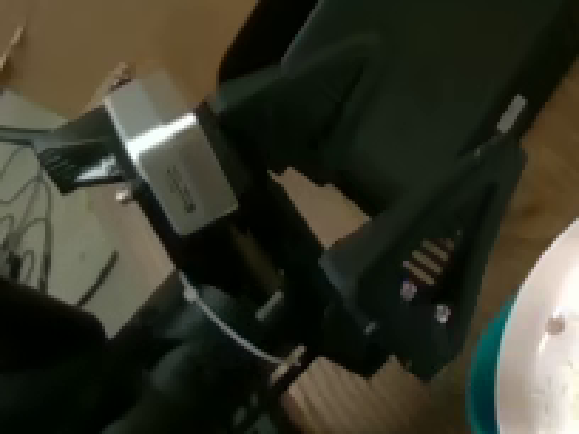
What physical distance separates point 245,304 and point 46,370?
0.072 m

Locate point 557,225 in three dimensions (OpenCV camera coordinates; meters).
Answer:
(0.146, 0.005, 0.490)

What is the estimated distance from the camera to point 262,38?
0.723m

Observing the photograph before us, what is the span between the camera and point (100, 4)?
2.849ft

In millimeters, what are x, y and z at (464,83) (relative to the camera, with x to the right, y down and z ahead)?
(111, -84, 578)

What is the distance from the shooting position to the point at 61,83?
0.891m

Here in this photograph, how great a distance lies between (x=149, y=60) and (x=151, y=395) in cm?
59.8

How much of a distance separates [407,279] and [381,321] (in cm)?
1.6

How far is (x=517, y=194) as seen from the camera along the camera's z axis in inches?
20.34

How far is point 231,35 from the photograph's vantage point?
0.801 meters

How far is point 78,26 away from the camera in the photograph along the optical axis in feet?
2.854

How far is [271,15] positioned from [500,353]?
1.196 feet

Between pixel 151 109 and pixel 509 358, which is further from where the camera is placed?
pixel 509 358

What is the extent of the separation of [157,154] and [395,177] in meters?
0.320

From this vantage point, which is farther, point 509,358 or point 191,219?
point 509,358

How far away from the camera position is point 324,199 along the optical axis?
63.1cm

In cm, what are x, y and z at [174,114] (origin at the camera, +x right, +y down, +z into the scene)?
(-3.5, -3.2, 29.4)

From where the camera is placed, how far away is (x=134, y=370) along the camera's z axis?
13.72 inches

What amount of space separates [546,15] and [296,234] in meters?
0.237

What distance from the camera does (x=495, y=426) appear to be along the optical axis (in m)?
0.455
